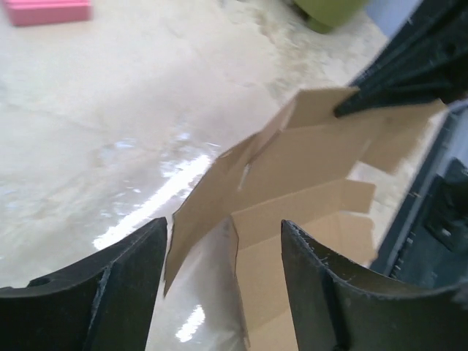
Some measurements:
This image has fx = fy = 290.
[request] Is the small red box at [25, 12] located on the left relative to the gripper in this image?
(A) Yes
(B) No
[reply] A
[request] Could you estimate how far the cardboard at [287, 172] is from the fingertips of the gripper?
(A) 3.4 centimeters
(B) 6.9 centimeters
(C) 14.0 centimeters
(D) 28.5 centimeters
[reply] C
[request] remaining TCP advance to the small red box at [25, 12]?
(A) 12.3 centimeters
(B) 56.7 centimeters
(C) 26.4 centimeters
[reply] C
